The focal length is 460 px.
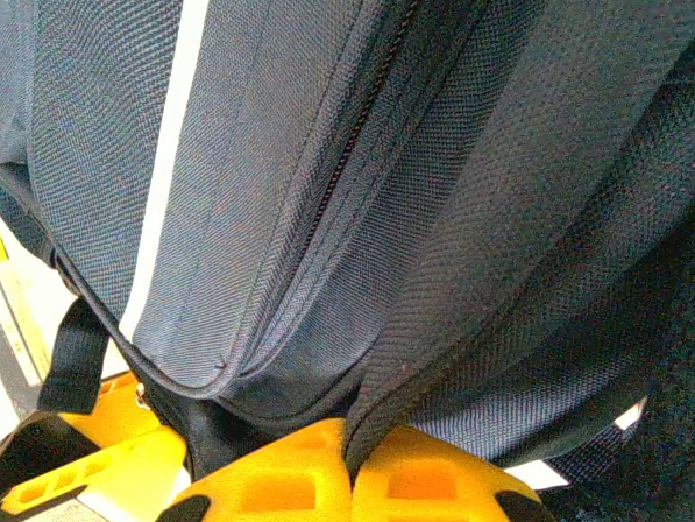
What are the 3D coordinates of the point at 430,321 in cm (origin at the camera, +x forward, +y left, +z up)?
(7.9, -1.4, -1.0)

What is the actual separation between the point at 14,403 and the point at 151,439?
0.400m

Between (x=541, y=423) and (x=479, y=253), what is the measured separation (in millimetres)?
61

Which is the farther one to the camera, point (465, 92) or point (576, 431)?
point (576, 431)

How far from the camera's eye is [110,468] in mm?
167

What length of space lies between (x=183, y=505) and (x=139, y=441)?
0.136 metres

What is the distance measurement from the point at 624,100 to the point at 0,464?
25.6 cm

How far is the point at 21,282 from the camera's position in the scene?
37.4 centimetres

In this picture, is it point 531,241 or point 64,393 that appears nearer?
point 531,241

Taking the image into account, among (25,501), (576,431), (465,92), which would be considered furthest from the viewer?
(25,501)

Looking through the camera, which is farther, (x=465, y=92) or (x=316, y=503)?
(x=465, y=92)

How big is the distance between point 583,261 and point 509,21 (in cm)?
4.5

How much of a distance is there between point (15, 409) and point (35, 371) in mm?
113

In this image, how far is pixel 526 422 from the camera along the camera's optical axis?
111 mm

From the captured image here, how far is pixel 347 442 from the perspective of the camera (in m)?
0.076

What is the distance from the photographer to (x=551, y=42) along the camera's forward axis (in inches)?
2.66

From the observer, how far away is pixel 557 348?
102mm

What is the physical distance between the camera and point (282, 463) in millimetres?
72

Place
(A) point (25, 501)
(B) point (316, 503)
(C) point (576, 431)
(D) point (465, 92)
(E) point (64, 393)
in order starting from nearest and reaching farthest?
(B) point (316, 503), (D) point (465, 92), (C) point (576, 431), (A) point (25, 501), (E) point (64, 393)

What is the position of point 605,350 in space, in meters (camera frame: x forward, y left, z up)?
(0.101, -0.058, -0.020)

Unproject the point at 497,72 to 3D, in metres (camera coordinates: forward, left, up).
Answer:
(0.083, -0.027, 0.034)

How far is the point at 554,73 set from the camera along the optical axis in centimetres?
6.7

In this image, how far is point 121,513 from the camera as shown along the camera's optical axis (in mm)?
161
